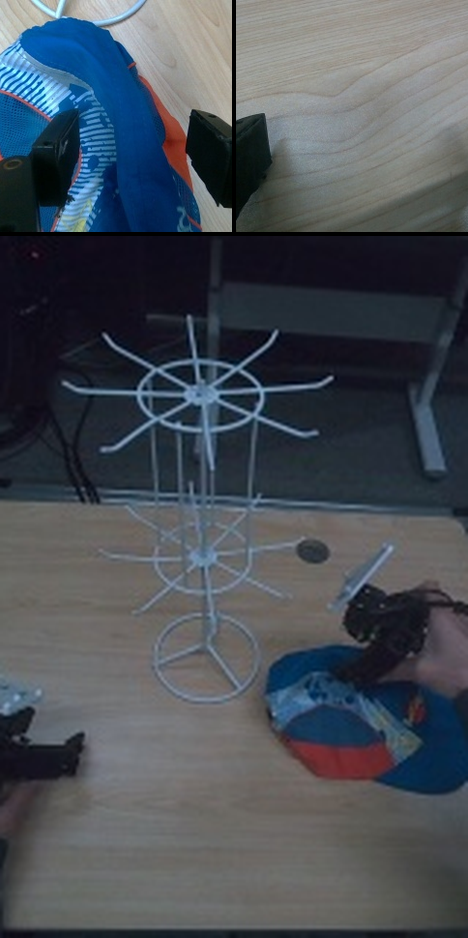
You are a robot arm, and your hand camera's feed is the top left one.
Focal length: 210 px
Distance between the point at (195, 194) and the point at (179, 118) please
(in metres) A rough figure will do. 0.07
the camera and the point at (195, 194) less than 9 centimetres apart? No
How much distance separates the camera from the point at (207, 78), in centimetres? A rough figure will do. 21
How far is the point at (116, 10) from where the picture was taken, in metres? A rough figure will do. 0.20
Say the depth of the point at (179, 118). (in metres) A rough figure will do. 0.20
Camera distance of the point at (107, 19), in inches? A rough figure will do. 8
